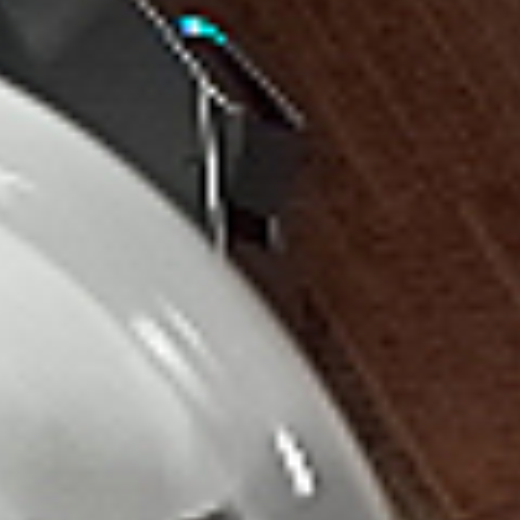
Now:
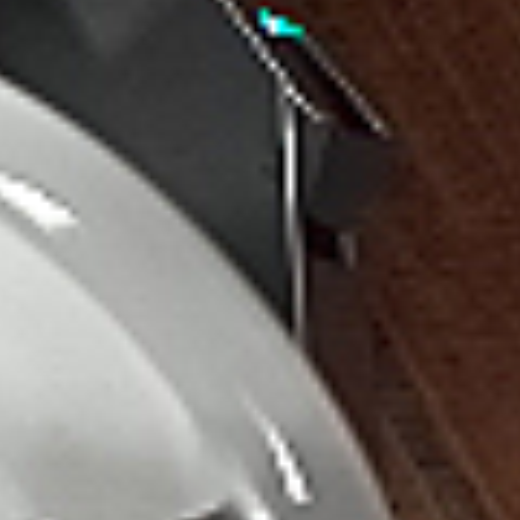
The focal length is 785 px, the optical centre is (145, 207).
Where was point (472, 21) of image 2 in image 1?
[389, 22]
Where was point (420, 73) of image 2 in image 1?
[344, 72]
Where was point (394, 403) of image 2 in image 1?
[336, 385]
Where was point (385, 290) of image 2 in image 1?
[323, 277]
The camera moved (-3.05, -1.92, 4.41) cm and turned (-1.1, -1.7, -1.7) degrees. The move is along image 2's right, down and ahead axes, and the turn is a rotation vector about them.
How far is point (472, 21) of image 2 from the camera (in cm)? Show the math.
Same point in image 1: (389, 22)
Lens distortion: small
With the camera's turn undone = (389, 22) rotated by (1.1, 1.7, 1.7) degrees = (422, 12)
Parallax in x = 422 - 472 = -50 px
Pixels from centre = 422 - 145 = 277 px
Depth = (focal length · move right - pixels from centre · move ahead) / parallax = (785 · (-3.05) - 277 · 4.41) / (-50) = (-2394.25 - 1221.57) / (-50) = -3615.82 / (-50) = 72.3 cm
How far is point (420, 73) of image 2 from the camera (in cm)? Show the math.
Same point in image 1: (344, 72)
Lens distortion: small
With the camera's turn undone = (344, 72) rotated by (1.1, 1.7, 1.7) degrees = (374, 62)
Parallax in x = 374 - 420 = -46 px
Pixels from centre = 374 - 145 = 229 px
Depth = (focal length · move right - pixels from centre · move ahead) / parallax = (785 · (-3.05) - 229 · 4.41) / (-46) = (-2394.25 - 1009.89) / (-46) = -3404.14 / (-46) = 74.0 cm
